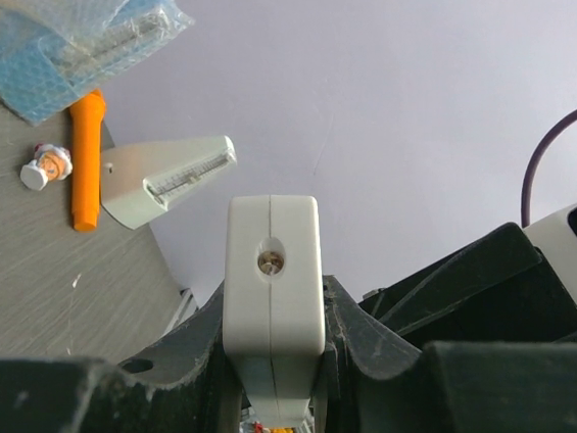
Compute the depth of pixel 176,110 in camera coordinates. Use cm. 78.9 centimeters
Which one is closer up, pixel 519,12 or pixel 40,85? Pixel 40,85
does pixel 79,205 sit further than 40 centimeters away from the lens Yes
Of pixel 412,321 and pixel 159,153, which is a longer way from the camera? Pixel 159,153
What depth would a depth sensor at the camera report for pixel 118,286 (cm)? 60.7 centimeters
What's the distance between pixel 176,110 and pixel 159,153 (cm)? 15.6 centimeters
